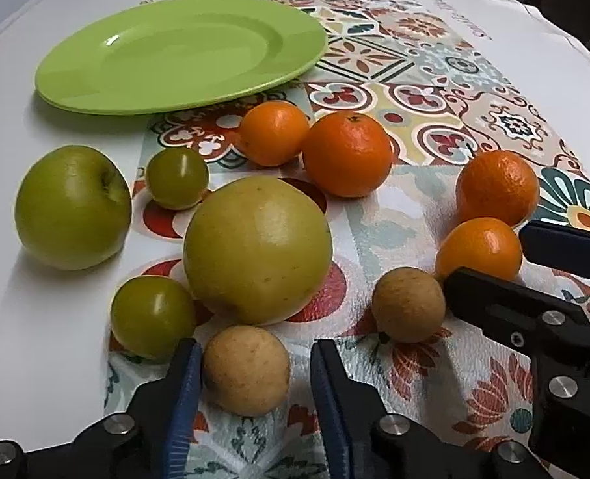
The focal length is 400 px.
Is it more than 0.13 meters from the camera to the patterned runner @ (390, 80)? yes
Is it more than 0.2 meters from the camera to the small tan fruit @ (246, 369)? no
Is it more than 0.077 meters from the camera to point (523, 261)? yes
